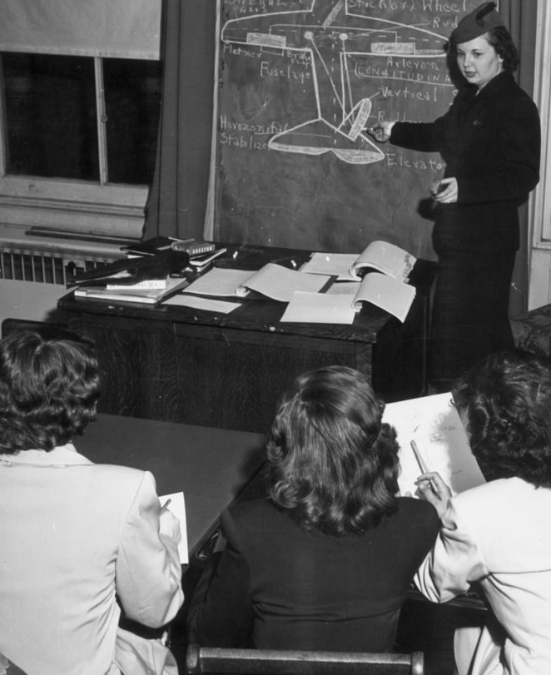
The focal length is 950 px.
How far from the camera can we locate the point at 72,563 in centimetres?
155

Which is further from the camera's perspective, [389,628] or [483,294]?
[483,294]

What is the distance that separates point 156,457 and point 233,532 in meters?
0.60

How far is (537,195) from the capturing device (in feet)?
13.1

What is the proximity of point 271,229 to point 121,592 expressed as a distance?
2.69 meters

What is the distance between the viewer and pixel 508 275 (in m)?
3.67

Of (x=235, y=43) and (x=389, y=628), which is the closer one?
(x=389, y=628)

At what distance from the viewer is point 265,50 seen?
3.99 m

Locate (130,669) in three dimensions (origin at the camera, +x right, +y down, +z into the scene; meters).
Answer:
(-0.26, 0.59, 1.69)

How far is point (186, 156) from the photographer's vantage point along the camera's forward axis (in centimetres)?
412

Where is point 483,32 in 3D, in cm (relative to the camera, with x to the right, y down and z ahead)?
(77, -113, 350)

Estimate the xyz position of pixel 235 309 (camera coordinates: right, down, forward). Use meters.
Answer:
(-0.12, -0.09, 2.89)

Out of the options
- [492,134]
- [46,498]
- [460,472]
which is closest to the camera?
[46,498]

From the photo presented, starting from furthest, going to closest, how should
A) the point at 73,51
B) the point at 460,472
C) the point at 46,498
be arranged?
the point at 73,51
the point at 460,472
the point at 46,498

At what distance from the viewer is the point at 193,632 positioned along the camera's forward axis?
5.35ft

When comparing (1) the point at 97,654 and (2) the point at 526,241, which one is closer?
(1) the point at 97,654

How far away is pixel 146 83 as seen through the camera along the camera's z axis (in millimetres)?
4397

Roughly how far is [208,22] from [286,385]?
184 centimetres

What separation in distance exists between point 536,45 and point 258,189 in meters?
1.28

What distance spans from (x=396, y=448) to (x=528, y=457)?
229 millimetres

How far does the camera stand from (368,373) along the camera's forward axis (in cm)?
280

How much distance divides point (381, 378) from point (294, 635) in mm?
1454

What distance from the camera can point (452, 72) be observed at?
12.4 feet
